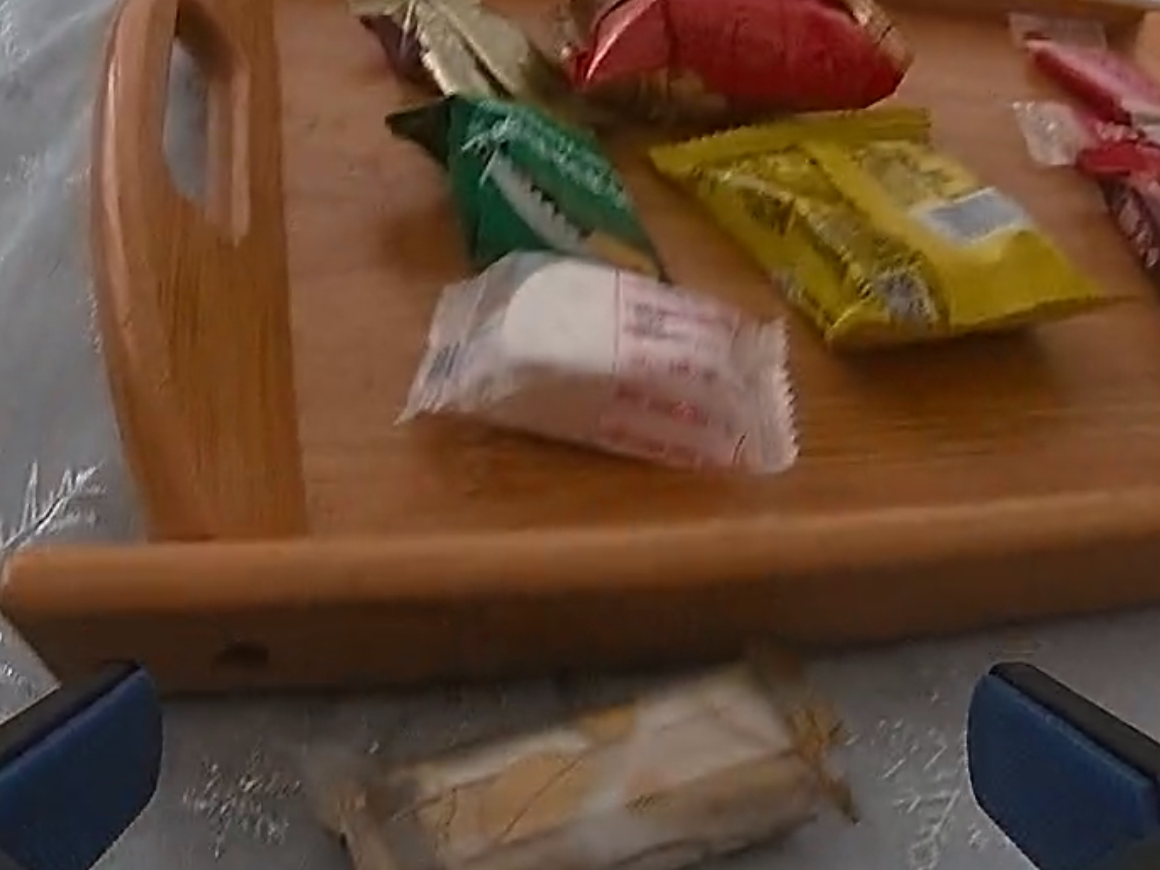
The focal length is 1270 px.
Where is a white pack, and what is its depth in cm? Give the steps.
Pixel: (597, 358)
Endpoints: (430, 328), (791, 388)
Size in pixels = sqrt((791 - 430)**2 + (388 - 328)**2) = 366 px
Real size ~ 6.3 cm
Depth = focal length * real size / size in pixels = 1270 * 6.3 / 366 = 21.9 cm
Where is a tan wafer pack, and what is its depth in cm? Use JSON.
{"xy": [582, 813], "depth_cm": 15.2}
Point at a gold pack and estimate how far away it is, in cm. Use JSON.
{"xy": [446, 34], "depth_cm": 29.7}
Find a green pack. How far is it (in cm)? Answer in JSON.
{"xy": [538, 170], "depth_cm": 23.5}
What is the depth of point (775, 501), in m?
0.213
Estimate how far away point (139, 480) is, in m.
0.169
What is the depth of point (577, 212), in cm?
23.4
